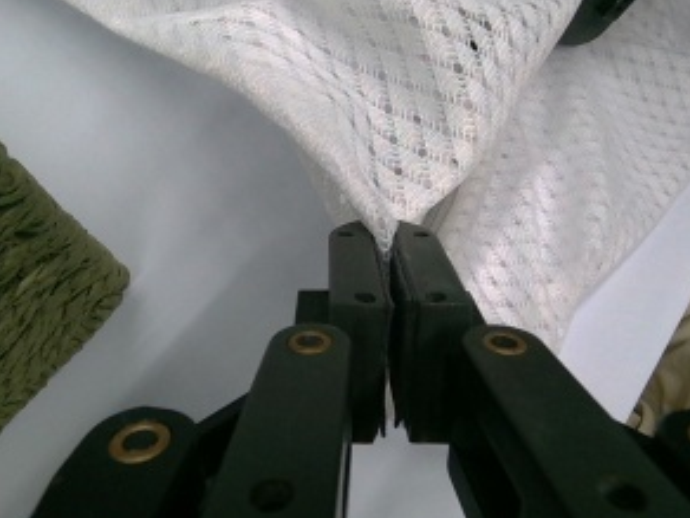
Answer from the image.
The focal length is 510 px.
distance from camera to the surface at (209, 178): 156 mm.
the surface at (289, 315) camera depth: 149 mm.
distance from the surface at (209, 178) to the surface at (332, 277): 81 mm.
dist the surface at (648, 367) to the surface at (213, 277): 138 mm.
